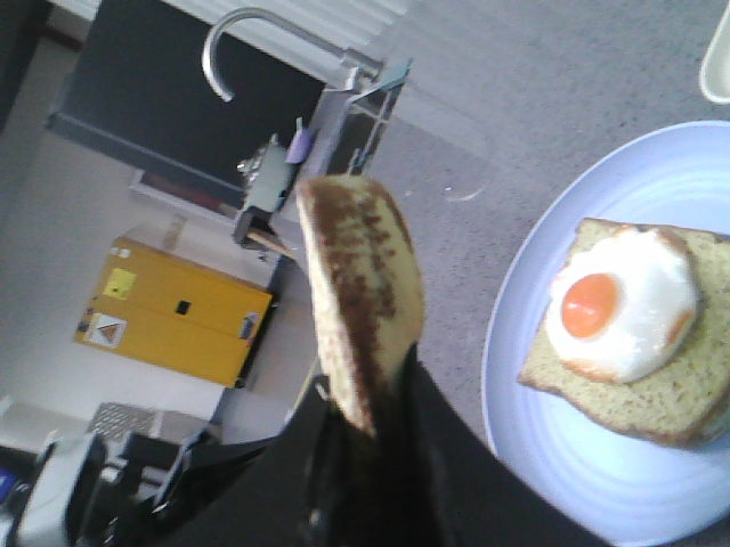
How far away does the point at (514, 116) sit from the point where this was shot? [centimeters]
56.6 cm
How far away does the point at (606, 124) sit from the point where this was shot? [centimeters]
42.3 cm
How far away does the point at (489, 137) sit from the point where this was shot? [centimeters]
60.1 cm
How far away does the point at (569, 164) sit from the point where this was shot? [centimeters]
44.7 cm
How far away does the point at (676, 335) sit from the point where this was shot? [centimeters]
25.8 cm
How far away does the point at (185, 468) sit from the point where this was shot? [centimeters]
34.5 cm
